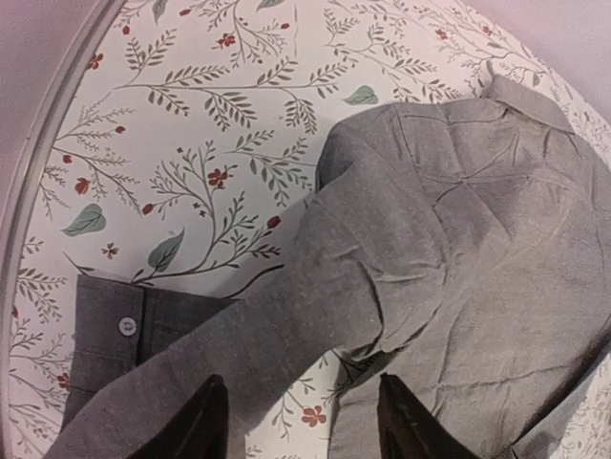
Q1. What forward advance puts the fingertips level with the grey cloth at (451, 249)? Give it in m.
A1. ~0.141 m

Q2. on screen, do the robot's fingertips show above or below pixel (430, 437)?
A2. above

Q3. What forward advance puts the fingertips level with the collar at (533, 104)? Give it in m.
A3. ~0.266 m

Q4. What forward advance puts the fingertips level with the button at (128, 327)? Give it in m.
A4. ~0.075 m

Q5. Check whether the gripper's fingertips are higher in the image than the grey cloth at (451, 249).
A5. no

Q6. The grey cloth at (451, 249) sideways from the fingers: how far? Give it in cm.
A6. right 11.4 cm

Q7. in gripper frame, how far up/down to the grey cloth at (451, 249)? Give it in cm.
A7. down 3.0 cm

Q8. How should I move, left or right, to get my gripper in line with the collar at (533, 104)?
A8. right

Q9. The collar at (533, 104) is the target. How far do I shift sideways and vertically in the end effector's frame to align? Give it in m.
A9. right 0.267 m; up 0.086 m

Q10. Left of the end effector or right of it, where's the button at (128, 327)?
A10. left

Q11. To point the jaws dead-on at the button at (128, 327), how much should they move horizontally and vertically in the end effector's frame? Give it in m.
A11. left 0.114 m; down 0.052 m

